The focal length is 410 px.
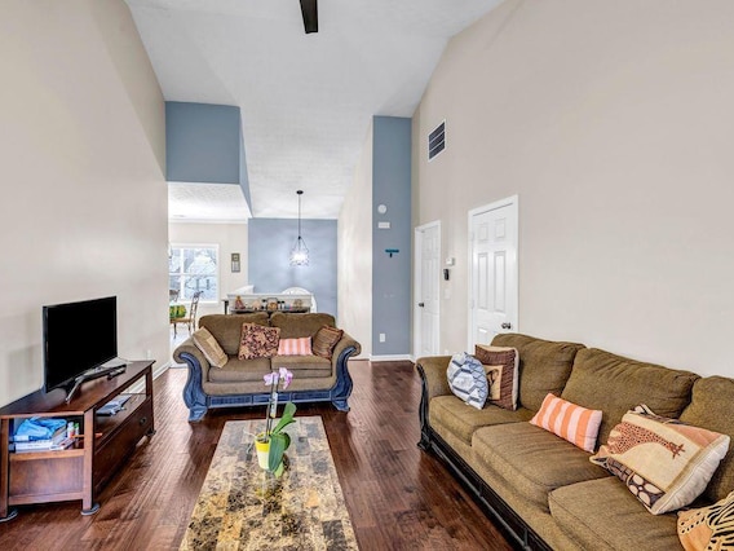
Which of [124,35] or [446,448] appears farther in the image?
[124,35]

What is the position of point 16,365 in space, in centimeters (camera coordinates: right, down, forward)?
(-217, 55, 248)

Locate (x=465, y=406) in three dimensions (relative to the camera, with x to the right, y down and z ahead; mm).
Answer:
(677, 900, 2813)

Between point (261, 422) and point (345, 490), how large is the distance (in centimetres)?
74

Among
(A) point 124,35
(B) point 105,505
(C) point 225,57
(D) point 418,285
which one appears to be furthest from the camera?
(D) point 418,285

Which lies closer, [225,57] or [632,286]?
[632,286]

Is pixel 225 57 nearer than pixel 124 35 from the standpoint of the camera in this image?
No

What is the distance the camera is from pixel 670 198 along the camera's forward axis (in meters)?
2.23

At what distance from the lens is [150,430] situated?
341cm

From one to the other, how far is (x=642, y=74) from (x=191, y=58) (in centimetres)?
469

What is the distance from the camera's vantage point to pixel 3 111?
2316 mm

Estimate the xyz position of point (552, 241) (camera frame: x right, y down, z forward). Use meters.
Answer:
(1.43, -0.26, 3.18)

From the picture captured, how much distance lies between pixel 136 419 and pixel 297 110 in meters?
4.57

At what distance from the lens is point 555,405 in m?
2.45

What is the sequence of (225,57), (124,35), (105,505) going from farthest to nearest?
(225,57), (124,35), (105,505)

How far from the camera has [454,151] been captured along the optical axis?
4.85m

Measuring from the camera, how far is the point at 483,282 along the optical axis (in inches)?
166

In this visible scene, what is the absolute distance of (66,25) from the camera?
2.98 meters

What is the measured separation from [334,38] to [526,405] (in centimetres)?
439

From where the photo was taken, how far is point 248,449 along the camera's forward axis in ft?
7.63

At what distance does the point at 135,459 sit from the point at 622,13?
14.5 feet

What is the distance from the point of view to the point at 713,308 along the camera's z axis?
2.01m

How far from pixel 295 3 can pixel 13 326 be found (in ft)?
12.4
